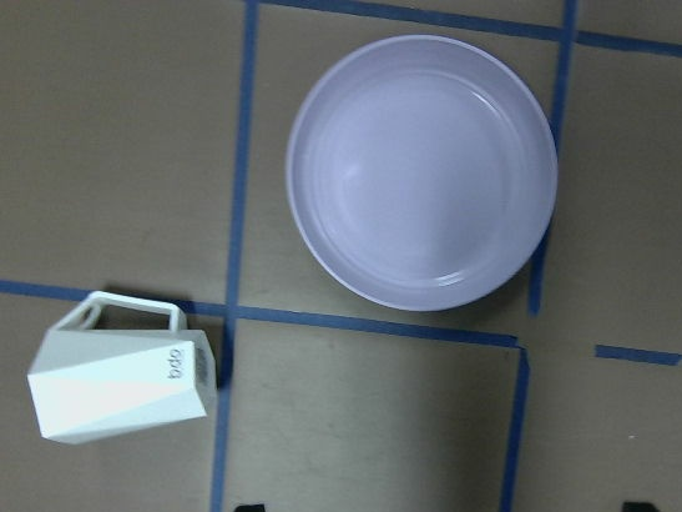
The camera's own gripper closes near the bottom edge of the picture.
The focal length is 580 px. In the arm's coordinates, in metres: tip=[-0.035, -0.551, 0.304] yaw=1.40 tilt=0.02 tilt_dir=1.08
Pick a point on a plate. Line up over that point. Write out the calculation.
Plate: pixel (422, 159)
Where the gripper would land: (412, 330)
Offset right in the picture ≈ 0.008 m
Offset up in the picture ≈ 0.135 m
Picture right, in the arm's axes = (cos(yaw), sin(yaw)) = (cos(1.40), sin(1.40)) = (0.170, 0.985)
Picture up, in the arm's axes = (-sin(yaw), cos(yaw)) = (-0.985, 0.170)
Move = offset right · picture right + offset up · picture up = 0.008 · (0.170, 0.985) + 0.135 · (-0.985, 0.170) = (-0.132, 0.031) m
Goal = tip + move = (-0.035, -0.551) + (-0.132, 0.031) = (-0.167, -0.520) m
Distance to move = √((-0.132)² + 0.031²) = 0.136 m
Lined up before moving (within 0.02 m)? 0.136 ≥ 0.02, so no
